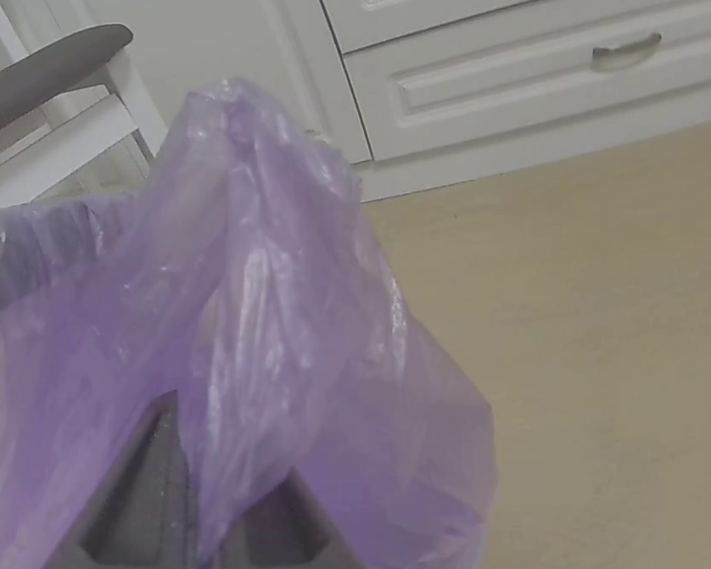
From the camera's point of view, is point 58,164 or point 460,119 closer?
point 58,164

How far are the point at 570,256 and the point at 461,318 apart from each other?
16.4 cm

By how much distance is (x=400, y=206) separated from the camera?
731mm

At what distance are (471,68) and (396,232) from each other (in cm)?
25.9

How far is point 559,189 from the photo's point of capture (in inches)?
25.96

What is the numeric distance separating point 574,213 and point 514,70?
0.209m

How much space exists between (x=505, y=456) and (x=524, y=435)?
28mm

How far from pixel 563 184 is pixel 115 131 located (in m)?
0.621

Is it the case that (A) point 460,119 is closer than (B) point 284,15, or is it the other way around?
(B) point 284,15

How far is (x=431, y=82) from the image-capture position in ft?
1.946

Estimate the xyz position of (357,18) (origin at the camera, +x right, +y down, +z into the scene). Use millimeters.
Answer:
(22, -339, 520)

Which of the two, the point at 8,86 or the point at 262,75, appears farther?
the point at 262,75

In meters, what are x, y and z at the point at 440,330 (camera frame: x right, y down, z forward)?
(0.101, 0.054, 0.552)

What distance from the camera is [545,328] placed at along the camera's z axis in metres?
0.517

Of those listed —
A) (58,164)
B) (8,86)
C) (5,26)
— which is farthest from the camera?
(5,26)

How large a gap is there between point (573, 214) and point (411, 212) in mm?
237

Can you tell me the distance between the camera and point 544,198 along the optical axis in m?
0.655

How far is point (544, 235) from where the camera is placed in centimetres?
60.9

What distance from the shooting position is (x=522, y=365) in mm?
494

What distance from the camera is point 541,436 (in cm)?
43.7

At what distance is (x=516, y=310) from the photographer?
1.780 feet

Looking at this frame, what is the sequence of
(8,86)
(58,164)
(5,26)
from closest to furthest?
(8,86), (58,164), (5,26)

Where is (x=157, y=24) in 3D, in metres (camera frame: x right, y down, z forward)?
(-0.264, -0.367, 0.506)
